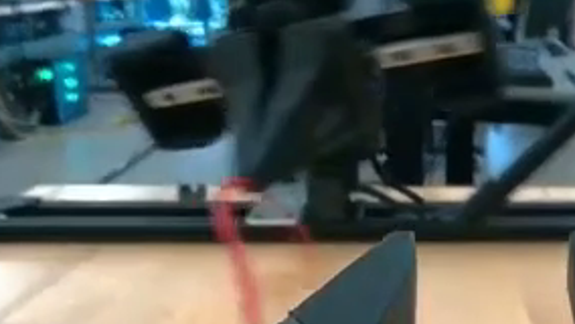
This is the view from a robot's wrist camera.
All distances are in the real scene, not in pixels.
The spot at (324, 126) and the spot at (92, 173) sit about 364.1 centimeters from each other.
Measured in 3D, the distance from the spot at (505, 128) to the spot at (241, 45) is 89.5 centimeters.
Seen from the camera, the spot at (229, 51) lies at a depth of 30.8 centimeters.
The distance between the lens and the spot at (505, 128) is 110.6 centimeters.
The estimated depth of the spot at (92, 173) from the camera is 379.0 centimeters.
